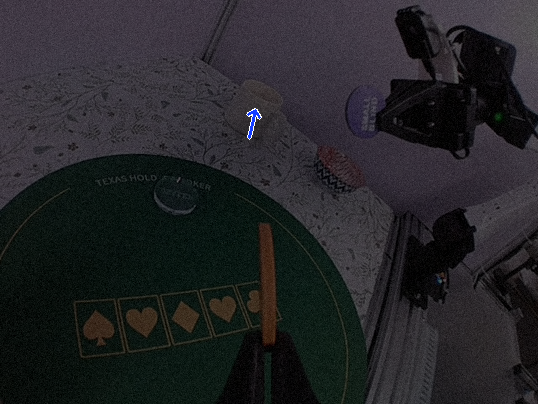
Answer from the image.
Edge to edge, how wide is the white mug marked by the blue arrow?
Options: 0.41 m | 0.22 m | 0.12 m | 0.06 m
0.12 m
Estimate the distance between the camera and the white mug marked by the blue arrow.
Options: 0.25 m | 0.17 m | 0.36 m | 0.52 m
0.52 m
